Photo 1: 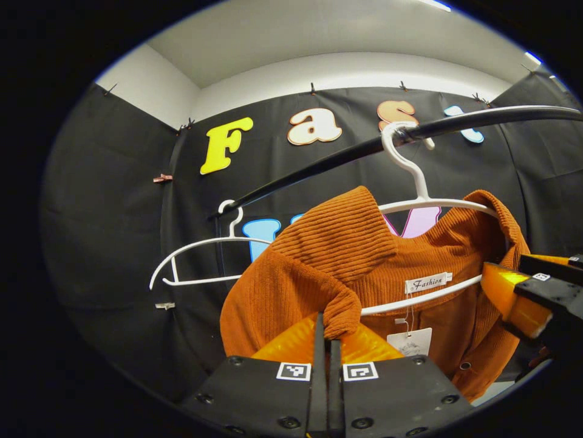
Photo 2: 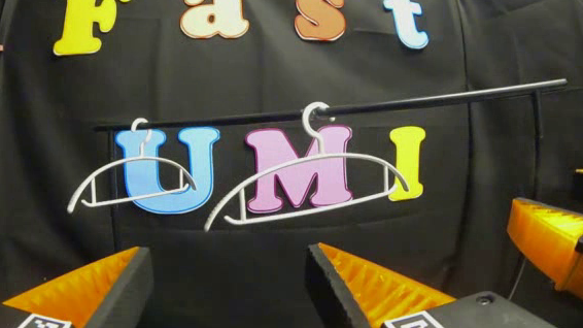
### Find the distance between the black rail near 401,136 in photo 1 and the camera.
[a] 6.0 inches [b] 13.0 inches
a

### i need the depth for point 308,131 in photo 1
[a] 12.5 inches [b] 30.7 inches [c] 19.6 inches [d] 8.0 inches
b

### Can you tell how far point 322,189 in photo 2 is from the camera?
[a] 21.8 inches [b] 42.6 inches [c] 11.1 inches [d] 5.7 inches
b

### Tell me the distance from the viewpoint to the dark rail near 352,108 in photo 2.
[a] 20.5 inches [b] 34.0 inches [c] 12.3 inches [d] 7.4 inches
a

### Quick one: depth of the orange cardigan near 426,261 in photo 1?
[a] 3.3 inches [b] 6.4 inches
b

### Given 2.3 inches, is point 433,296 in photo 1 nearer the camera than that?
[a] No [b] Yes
a

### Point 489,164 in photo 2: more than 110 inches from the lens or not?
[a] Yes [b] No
b

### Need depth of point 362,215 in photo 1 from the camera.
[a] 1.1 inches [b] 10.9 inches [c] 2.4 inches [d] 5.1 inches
d

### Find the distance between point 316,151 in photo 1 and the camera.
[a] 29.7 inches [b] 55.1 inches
a

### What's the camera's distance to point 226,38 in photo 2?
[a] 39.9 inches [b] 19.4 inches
a

